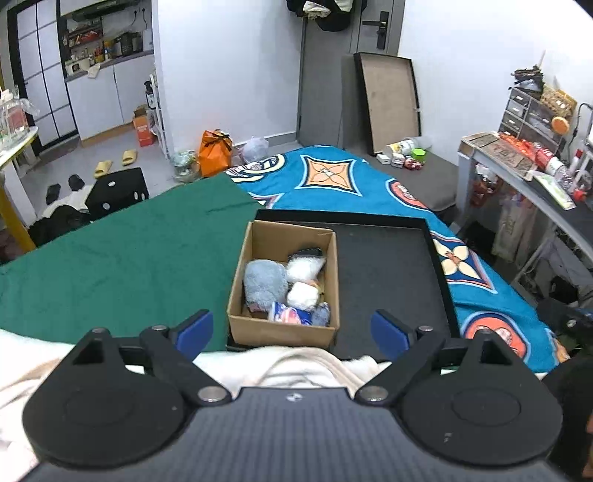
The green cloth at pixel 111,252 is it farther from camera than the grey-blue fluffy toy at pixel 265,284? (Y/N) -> Y
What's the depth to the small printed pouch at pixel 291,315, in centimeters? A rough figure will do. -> The small printed pouch at pixel 291,315 sits about 39 centimeters away.
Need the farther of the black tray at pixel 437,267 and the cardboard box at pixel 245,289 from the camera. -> The more distant is the black tray.
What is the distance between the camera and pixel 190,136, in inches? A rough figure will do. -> Estimated at 57 inches.
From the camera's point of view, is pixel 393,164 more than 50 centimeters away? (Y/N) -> Y
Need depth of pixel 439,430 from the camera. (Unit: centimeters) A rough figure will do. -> Somewhere near 4 centimeters.
